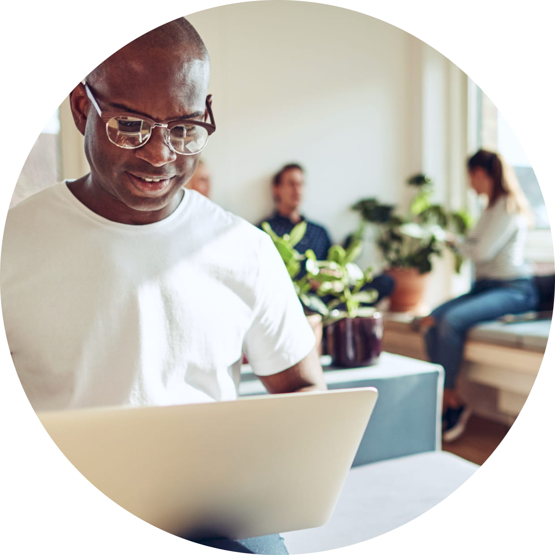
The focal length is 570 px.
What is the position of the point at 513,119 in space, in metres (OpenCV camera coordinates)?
(0.27, -0.18, 0.65)

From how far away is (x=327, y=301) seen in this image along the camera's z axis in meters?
0.76

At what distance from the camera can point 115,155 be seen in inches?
20.5

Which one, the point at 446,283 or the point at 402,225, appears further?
the point at 446,283

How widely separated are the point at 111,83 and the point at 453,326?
3.45 feet

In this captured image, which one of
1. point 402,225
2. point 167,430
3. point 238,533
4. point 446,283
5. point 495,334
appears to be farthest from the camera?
point 495,334

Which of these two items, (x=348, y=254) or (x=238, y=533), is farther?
(x=348, y=254)

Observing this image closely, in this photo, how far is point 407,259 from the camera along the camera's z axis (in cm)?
108

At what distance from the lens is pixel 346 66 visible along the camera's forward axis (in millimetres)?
862

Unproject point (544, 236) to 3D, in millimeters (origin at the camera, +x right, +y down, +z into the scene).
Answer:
(1062, -165, 2254)

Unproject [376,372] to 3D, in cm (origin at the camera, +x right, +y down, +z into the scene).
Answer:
(13, 12, 73)

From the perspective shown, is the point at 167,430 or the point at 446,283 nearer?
the point at 167,430

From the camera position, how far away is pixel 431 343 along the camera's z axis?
1.38m

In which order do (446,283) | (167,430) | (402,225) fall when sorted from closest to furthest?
(167,430) < (402,225) < (446,283)

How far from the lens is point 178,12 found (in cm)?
55

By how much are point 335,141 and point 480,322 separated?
4.67 feet

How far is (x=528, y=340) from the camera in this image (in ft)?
5.55

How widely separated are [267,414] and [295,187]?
424 mm

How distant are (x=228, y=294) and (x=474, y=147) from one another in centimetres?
106

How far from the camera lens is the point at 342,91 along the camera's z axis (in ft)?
2.81

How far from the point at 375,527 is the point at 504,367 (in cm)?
107

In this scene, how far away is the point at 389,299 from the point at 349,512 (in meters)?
0.46

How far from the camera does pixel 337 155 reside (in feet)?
2.86
